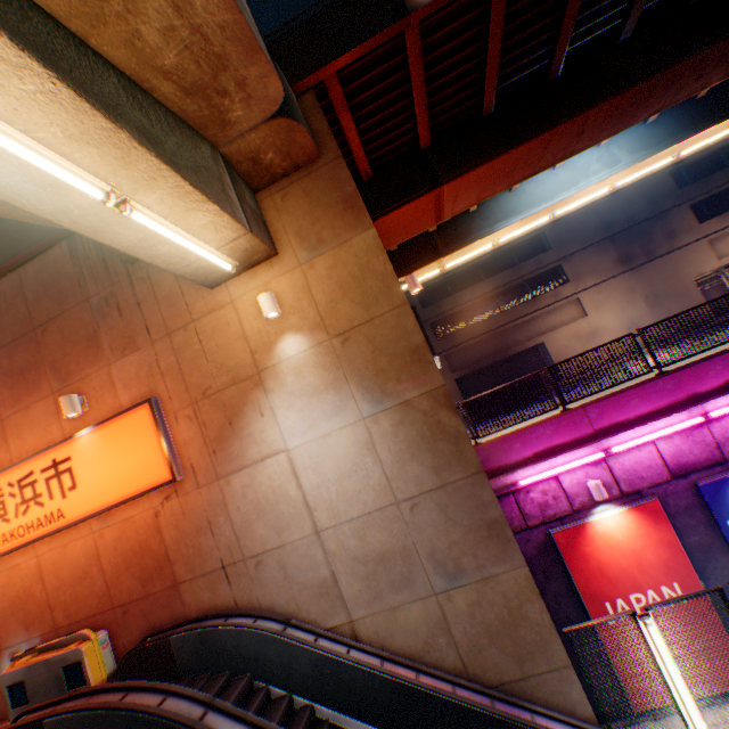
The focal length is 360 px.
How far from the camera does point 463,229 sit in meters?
15.0

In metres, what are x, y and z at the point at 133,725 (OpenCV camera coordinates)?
(-2.61, 4.07, 4.12)

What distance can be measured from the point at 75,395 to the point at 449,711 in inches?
332

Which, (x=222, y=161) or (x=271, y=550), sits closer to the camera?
(x=222, y=161)

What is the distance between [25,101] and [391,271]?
15.4ft

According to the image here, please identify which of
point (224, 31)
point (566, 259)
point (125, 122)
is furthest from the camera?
point (566, 259)

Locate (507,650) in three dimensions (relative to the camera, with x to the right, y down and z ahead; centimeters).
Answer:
(218, 437, 557)

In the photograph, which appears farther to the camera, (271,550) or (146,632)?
(146,632)

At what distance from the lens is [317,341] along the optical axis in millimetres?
6535

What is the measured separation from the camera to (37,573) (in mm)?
7531

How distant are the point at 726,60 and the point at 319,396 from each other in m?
13.5

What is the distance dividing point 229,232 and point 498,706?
8043mm

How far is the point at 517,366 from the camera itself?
31.1m

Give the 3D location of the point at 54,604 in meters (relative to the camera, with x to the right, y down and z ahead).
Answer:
(-6.30, 4.86, 7.39)

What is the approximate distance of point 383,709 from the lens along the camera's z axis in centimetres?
542

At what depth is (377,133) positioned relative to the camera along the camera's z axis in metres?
9.35

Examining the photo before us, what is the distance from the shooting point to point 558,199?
14.2m

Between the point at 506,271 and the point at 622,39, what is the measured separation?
70.6 ft

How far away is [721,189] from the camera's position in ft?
88.4

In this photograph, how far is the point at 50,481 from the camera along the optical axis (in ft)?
24.2

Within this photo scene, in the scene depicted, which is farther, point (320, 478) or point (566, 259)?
point (566, 259)

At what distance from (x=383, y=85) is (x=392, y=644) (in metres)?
10.9

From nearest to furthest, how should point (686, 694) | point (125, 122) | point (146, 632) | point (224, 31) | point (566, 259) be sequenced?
point (125, 122)
point (224, 31)
point (686, 694)
point (146, 632)
point (566, 259)
